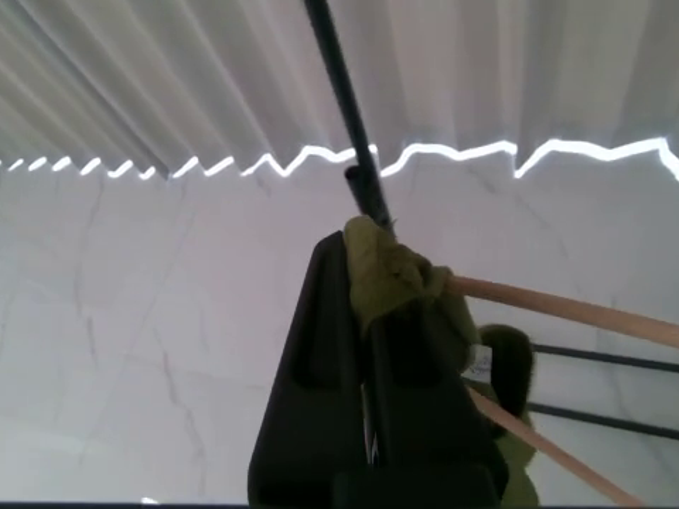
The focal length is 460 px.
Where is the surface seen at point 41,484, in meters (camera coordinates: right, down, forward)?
(-0.846, 0.655, 1.244)

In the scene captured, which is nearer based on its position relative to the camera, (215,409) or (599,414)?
(599,414)

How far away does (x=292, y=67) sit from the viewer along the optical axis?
1.342m

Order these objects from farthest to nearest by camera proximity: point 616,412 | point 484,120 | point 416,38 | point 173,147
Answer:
point 173,147
point 484,120
point 416,38
point 616,412

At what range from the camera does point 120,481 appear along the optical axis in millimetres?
1206

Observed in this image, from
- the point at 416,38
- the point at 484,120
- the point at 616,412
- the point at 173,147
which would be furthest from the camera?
the point at 173,147

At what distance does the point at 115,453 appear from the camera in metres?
1.253

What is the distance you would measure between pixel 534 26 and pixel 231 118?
0.943 m

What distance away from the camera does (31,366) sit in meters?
1.470

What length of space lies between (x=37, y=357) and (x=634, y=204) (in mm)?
1880

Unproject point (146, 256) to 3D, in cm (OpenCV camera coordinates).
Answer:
(-70.2, 0.7, 163.1)

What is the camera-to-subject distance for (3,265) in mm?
1783

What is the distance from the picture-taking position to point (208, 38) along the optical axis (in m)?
1.288

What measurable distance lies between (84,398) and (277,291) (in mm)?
683

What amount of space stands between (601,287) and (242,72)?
116.1 centimetres

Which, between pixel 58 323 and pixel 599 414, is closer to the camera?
pixel 599 414

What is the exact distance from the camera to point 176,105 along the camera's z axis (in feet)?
5.074

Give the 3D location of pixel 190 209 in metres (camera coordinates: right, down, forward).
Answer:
(-0.560, -0.168, 1.696)

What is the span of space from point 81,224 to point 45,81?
553 millimetres

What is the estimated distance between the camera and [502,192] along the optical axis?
4.572 feet

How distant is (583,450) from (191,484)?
937mm

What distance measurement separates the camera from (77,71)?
1478 mm

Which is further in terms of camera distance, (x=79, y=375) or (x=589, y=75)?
(x=79, y=375)
